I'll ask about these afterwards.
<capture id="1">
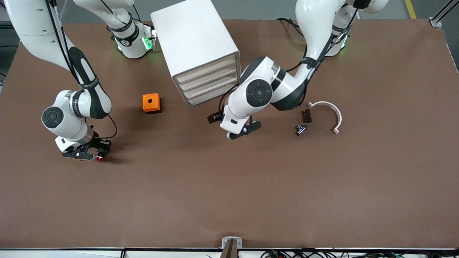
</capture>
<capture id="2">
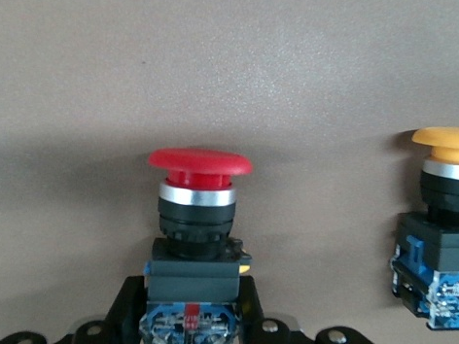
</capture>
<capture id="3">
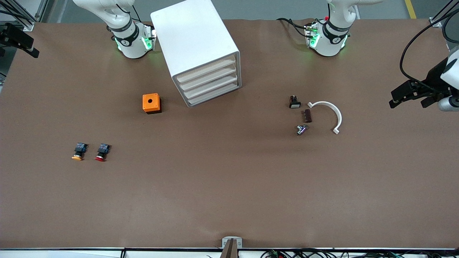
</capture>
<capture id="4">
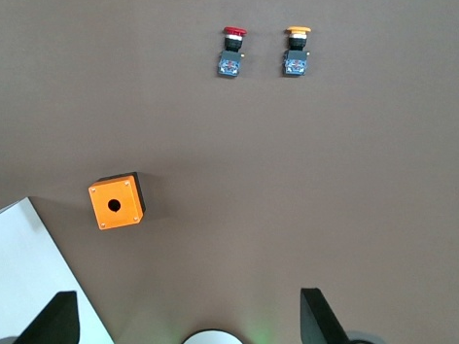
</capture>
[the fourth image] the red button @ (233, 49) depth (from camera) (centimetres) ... 61.9
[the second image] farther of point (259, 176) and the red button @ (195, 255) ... point (259, 176)
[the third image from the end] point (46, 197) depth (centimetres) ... 15.3
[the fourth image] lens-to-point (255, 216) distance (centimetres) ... 70.8
